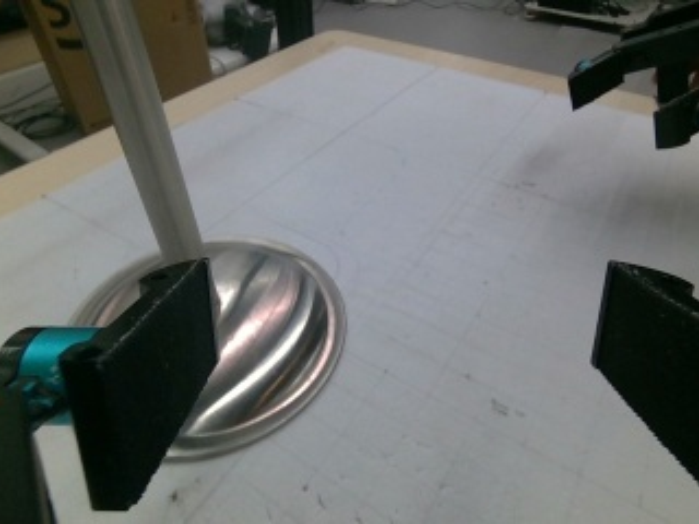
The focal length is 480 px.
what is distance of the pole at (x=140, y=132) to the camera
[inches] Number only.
6.8

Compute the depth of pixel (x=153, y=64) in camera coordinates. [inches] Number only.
67.6

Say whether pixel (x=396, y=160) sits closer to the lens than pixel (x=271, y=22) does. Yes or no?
yes

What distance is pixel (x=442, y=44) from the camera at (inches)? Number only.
97.3

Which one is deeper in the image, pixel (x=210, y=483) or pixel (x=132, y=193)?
pixel (x=132, y=193)

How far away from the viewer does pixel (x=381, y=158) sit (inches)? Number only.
15.4

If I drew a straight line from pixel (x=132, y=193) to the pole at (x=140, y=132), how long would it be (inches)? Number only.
7.6

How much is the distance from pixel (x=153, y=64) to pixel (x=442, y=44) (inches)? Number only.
58.1

